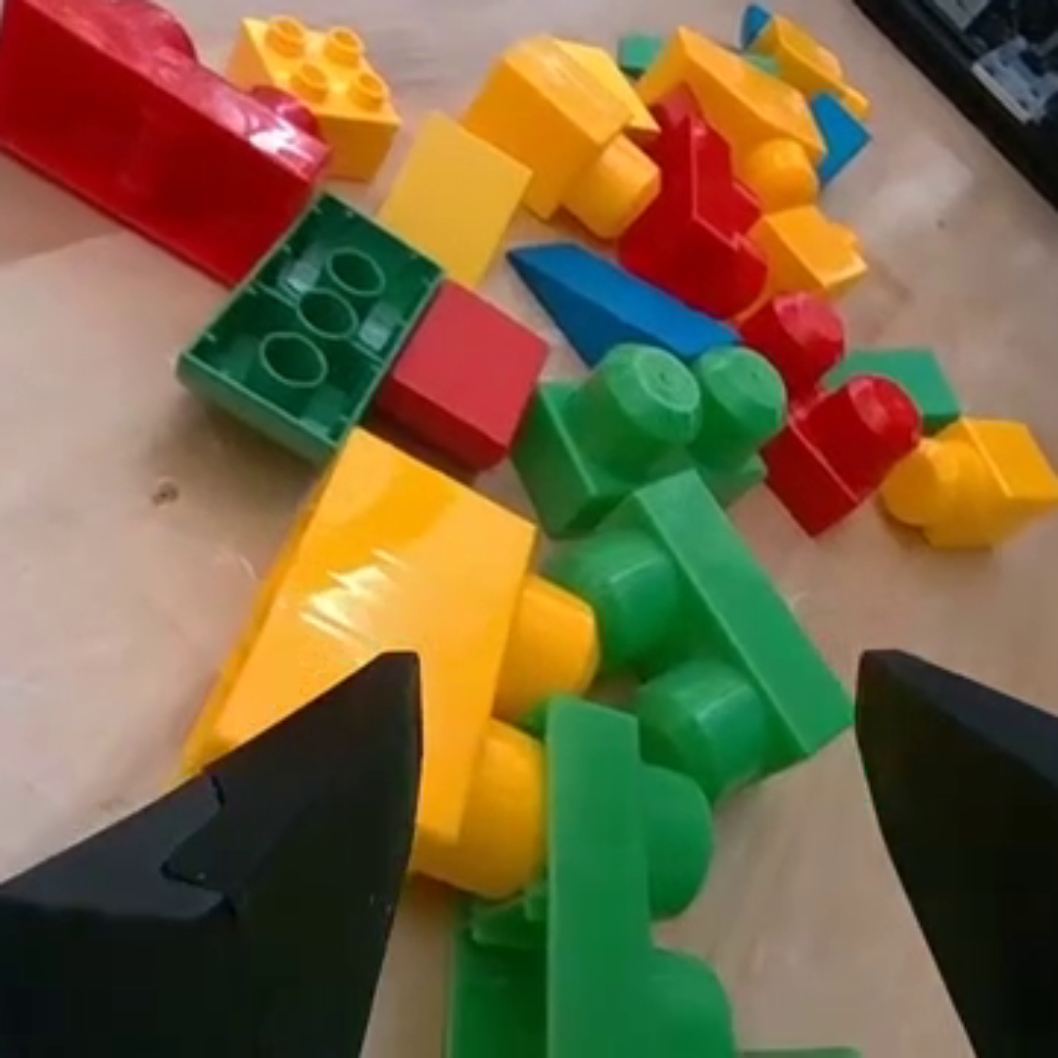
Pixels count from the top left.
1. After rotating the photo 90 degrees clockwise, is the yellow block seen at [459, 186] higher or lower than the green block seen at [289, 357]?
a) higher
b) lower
b)
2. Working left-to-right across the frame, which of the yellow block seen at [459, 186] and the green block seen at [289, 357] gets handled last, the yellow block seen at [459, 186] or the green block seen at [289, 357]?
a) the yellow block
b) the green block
a)
